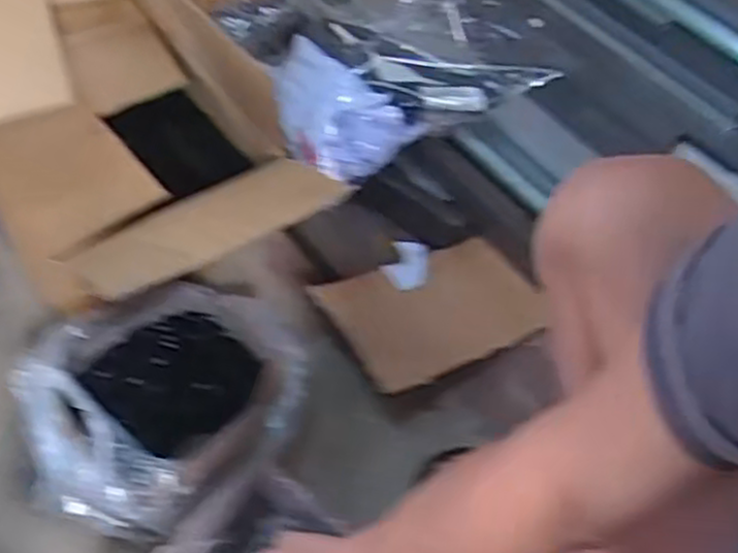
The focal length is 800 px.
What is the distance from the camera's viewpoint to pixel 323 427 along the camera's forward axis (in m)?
0.858

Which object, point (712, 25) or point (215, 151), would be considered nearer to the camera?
point (215, 151)

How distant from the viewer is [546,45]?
3.435ft

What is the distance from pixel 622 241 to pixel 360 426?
0.418m

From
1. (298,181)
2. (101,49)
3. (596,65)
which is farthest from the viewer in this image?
(596,65)

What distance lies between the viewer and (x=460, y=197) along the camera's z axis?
3.421 ft

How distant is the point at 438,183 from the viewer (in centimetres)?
104.4

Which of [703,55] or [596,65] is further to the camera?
[703,55]

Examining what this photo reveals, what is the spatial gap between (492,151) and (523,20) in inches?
8.44

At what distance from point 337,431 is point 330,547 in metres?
0.212

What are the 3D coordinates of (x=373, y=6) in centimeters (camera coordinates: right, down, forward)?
(0.6, -36.6, 106.1)

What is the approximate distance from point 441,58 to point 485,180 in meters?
0.167

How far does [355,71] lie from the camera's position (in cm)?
94.8

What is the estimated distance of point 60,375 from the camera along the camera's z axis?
70.6 cm

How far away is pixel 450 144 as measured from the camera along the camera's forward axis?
1042mm

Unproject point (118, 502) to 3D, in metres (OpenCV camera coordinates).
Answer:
(-0.216, 0.193, 0.698)

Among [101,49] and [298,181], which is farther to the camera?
[101,49]

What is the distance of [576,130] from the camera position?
1058 millimetres

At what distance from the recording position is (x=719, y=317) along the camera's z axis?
365mm

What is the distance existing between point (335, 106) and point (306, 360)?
30.6 centimetres

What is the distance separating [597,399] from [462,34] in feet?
2.112

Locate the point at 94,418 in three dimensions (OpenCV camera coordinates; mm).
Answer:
(-237, 122, 690)

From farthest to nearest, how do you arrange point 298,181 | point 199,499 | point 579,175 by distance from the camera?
1. point 298,181
2. point 199,499
3. point 579,175
